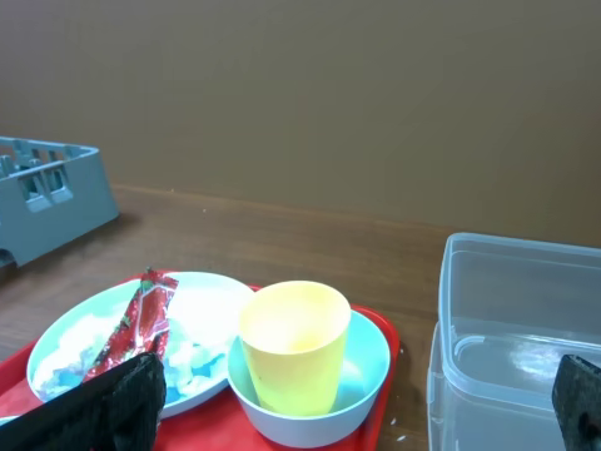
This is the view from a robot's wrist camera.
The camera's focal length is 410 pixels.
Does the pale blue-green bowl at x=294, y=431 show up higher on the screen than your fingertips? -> no
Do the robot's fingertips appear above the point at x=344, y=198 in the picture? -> no
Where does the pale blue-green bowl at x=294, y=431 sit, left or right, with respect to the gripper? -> left
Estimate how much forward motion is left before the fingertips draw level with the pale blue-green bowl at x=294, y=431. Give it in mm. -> 108 mm
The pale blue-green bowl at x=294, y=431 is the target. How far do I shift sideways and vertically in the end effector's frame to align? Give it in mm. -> left: 42 mm and down: 157 mm
